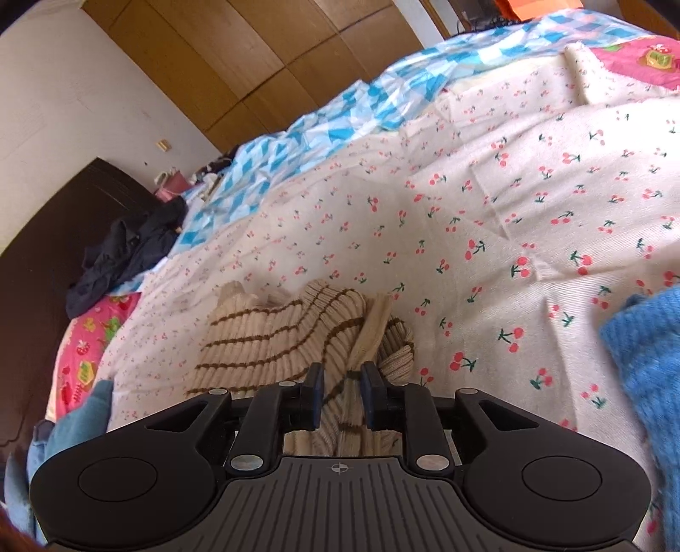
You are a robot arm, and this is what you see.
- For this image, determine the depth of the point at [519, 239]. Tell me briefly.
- The depth is 19.2 centimeters.
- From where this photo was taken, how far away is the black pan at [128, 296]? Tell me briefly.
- I can't spot any black pan.
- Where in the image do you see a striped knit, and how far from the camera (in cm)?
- [272, 336], 24.7 centimeters
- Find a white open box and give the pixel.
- I can't see the white open box here.
